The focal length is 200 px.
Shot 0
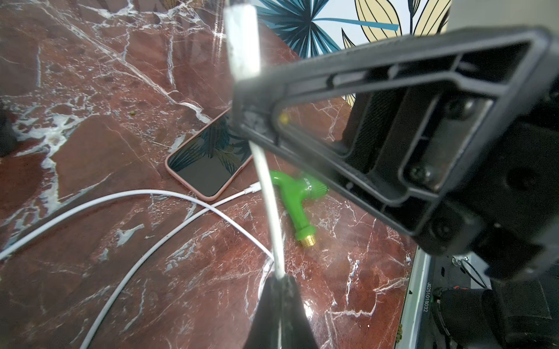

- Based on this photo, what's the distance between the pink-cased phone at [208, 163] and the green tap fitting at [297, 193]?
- About 4.8 in.
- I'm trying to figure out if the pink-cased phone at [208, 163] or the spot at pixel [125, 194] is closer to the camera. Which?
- The spot at pixel [125, 194].
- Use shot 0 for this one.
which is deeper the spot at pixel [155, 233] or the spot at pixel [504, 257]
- The spot at pixel [155, 233].
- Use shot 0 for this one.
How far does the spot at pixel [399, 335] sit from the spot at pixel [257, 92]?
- About 13.1 in.
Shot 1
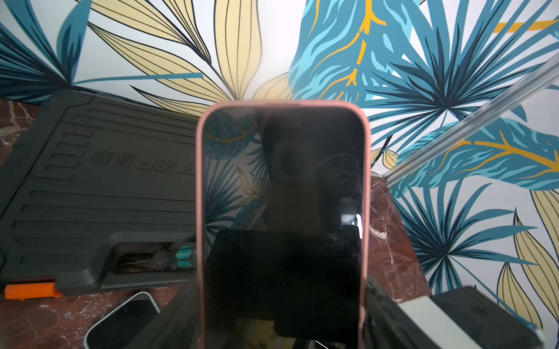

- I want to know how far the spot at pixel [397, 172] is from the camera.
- About 27.7 in.
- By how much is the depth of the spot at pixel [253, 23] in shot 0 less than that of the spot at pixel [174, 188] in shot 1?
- 9.5 in.
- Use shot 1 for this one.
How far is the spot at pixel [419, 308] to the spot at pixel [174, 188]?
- About 12.2 in.
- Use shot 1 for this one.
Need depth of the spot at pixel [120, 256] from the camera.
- About 10.1 in.
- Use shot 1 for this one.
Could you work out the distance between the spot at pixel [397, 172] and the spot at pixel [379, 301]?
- About 29.1 in.
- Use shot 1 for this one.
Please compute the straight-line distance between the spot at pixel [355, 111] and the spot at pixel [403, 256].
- About 24.4 in.
